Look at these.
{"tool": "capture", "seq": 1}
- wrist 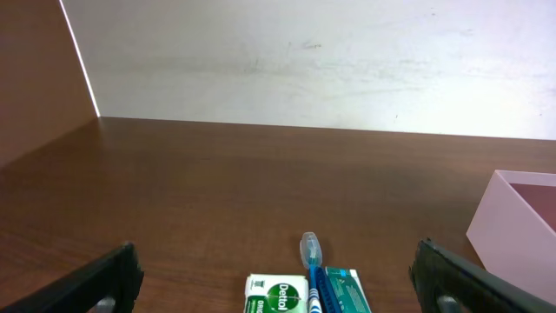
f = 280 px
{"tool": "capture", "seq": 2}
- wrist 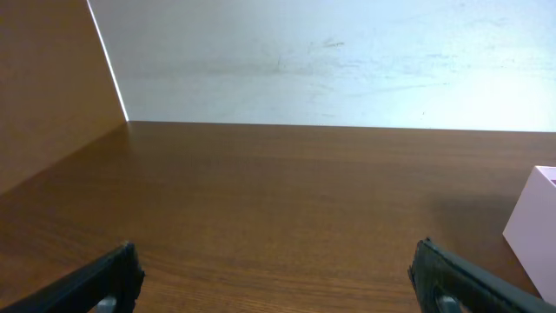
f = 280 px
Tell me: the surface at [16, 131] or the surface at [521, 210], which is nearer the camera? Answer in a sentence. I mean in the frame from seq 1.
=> For the surface at [16, 131] versus the surface at [521, 210], closer to the camera is the surface at [521, 210].
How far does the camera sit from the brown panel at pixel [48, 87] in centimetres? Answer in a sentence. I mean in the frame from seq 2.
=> The brown panel at pixel [48, 87] sits 53.9 cm from the camera.
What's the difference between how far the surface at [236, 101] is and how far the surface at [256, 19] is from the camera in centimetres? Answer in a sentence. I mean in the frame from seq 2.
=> The surface at [236, 101] sits deeper in the scene than the surface at [256, 19], by 9.6 cm.
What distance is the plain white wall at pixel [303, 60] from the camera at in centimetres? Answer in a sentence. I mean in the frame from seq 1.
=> Relative to the camera, the plain white wall at pixel [303, 60] sits at a depth of 56.4 cm.
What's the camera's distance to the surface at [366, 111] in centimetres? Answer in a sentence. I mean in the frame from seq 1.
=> Measured from the camera, the surface at [366, 111] is 59.5 cm away.
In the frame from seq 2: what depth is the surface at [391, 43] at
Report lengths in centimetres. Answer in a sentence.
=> The distance from the camera to the surface at [391, 43] comes out to 51.8 cm.
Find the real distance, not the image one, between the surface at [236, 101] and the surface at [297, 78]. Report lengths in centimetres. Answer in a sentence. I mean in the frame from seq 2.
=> From the surface at [236, 101] to the surface at [297, 78] it is 15.3 cm.
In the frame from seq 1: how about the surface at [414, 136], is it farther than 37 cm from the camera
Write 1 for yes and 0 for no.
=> 1
